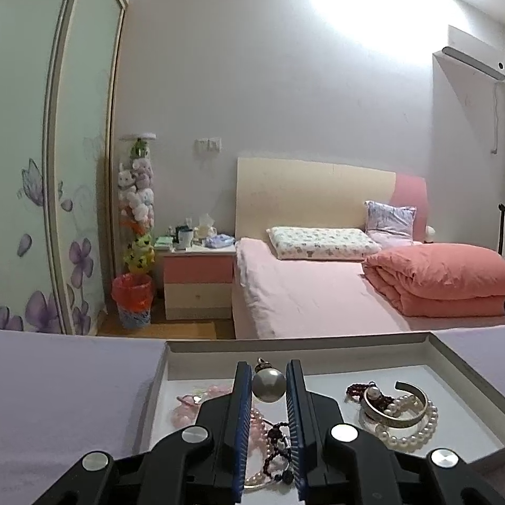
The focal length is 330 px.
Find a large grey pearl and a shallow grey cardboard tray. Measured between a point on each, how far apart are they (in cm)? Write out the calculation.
Large grey pearl: at (268, 386), depth ≈ 12.4 cm
Shallow grey cardboard tray: at (475, 379), depth ≈ 29.4 cm
Difference in the image plane ≈ 23.2 cm
Depth difference = 29.4 − 12.4 = 17.0 cm
Straight-line distance = √(difference in the image plane² + depth difference²) = √(23.2² + 17.0²) = 28.8 cm
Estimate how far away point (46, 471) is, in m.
0.183
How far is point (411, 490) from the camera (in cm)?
6.1
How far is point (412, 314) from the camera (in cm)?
124.3
